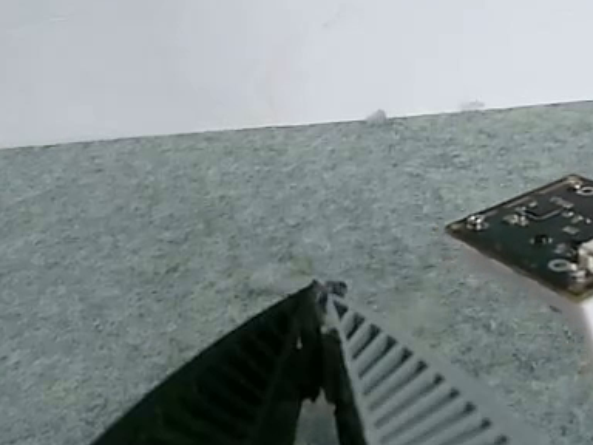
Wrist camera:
pixel [345, 57] or pixel [326, 255] in front: Pixel [326, 255].
distance from camera to pixel [42, 193]: 46.1 centimetres.
pixel [502, 155]-pixel [224, 376] closer to camera: Pixel [224, 376].
